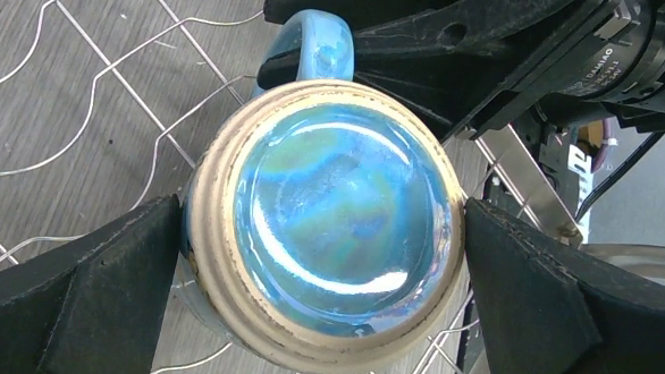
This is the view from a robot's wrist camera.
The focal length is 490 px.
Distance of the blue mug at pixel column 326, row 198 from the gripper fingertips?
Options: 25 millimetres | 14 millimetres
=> 14 millimetres
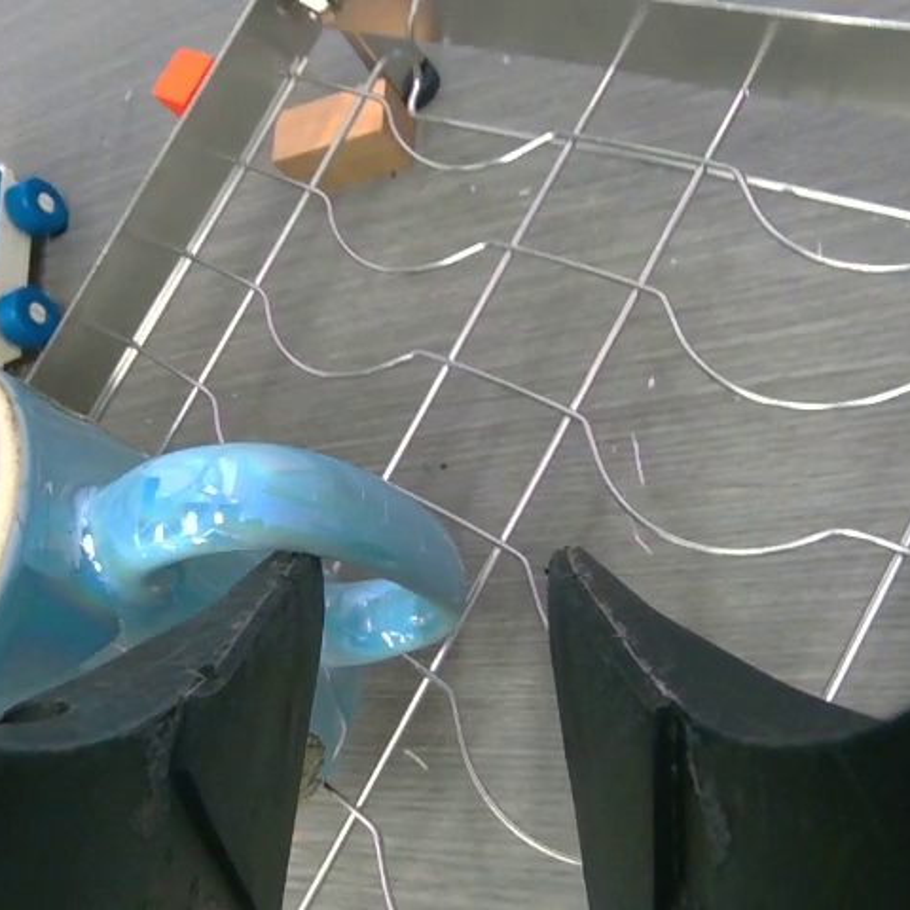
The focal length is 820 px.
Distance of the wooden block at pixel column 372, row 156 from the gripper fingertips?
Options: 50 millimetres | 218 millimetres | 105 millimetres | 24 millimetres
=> 218 millimetres
